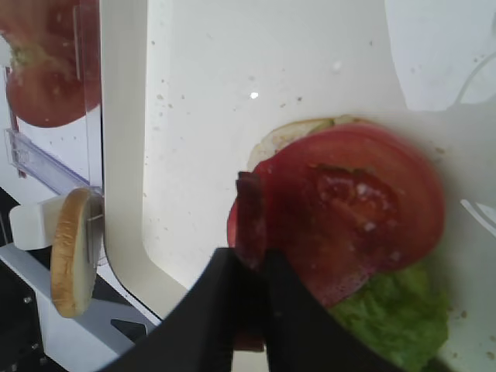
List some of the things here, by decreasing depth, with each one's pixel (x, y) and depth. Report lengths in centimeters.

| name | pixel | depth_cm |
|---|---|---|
| bread slice | [73, 275] | 22.7 |
| red tomato slice | [54, 80] | 21.7 |
| clear plastic container | [50, 83] | 21.6 |
| white tray | [191, 87] | 20.3 |
| bread slice | [281, 136] | 16.1 |
| red tomato slice | [346, 204] | 14.0 |
| green lettuce leaf | [401, 316] | 13.9 |

